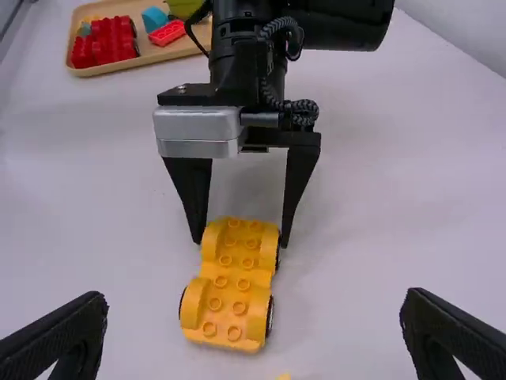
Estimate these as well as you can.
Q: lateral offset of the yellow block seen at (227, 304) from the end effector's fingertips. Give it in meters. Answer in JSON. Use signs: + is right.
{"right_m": -0.018}
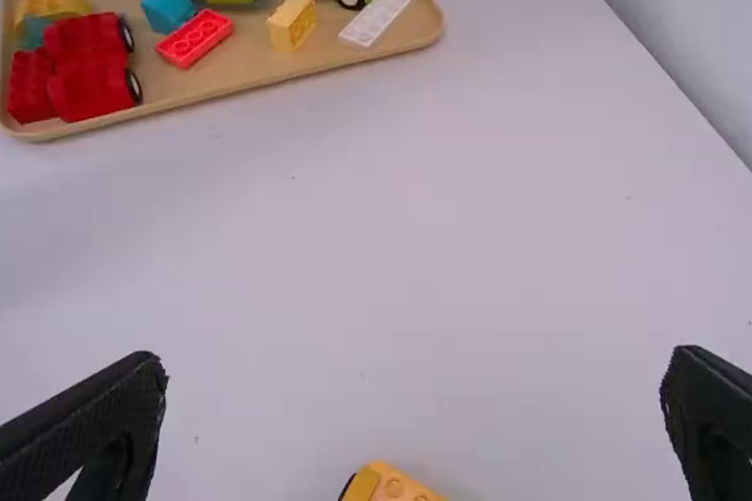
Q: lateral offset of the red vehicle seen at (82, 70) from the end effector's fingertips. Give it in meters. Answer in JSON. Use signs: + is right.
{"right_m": -0.261}
